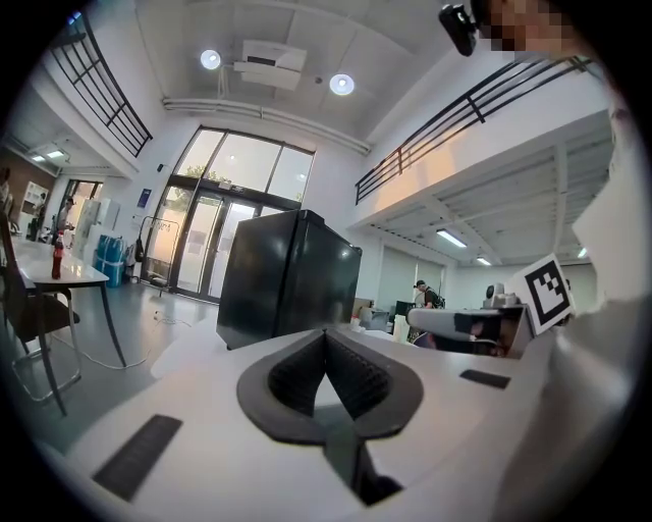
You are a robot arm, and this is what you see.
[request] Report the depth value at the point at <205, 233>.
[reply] ~293.0 centimetres
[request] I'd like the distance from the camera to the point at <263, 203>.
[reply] ~342.0 centimetres
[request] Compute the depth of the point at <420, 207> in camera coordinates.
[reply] ~255.6 centimetres
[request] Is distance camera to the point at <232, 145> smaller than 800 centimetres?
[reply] yes
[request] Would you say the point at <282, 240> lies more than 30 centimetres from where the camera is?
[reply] yes
